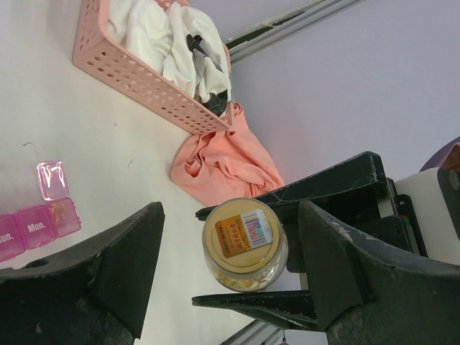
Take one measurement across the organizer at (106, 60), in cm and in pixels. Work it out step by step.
Real size ≈ 26.7 cm
Opposite edges: (79, 22), (209, 131)
Size in the image = √((209 − 79)² + (131 − 22)²) = 170 px
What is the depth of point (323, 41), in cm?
73.6
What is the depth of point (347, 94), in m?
0.690
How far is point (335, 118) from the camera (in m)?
0.698
